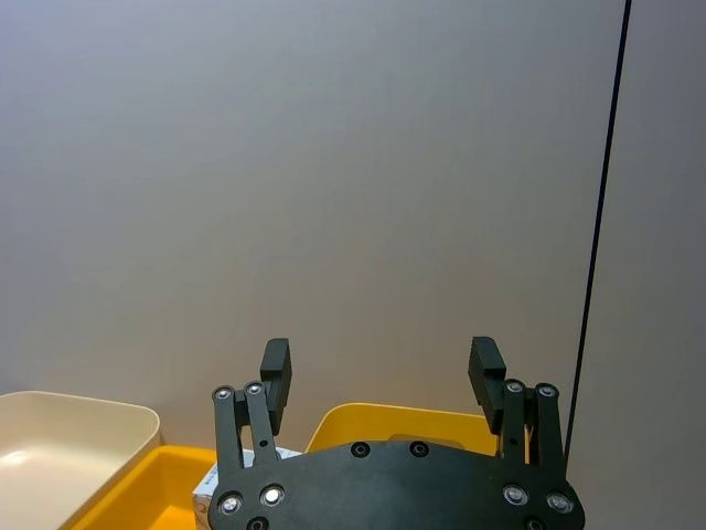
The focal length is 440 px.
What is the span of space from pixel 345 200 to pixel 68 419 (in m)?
0.444

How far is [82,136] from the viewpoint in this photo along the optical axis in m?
0.439

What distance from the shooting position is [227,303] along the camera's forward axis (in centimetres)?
45.0

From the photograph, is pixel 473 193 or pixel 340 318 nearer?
pixel 473 193

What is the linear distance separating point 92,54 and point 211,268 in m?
0.235

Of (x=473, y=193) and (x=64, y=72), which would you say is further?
(x=64, y=72)

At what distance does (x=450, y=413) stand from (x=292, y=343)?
0.172m

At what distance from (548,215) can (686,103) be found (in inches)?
4.92

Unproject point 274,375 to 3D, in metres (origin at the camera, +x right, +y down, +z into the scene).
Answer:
(-0.028, 0.039, 0.152)

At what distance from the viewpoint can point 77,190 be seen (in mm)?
456

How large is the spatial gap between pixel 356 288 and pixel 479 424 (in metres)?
0.179

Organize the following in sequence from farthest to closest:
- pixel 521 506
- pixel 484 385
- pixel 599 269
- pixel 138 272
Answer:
pixel 138 272 → pixel 599 269 → pixel 484 385 → pixel 521 506

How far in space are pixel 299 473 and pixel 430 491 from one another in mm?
35

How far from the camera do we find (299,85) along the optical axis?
15.00 inches

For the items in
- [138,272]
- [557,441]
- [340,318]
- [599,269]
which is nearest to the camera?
[557,441]

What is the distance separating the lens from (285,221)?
415 millimetres

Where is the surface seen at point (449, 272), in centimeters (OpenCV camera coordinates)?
(8.6, 0.7, 39.4)

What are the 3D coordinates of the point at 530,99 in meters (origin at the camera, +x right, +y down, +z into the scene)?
(0.140, -0.132, 0.346)

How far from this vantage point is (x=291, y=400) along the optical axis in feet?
1.523

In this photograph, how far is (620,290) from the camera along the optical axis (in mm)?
367

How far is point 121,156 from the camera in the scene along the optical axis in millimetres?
435

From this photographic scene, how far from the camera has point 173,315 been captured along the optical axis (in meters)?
0.469

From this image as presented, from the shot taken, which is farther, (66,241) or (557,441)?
(66,241)
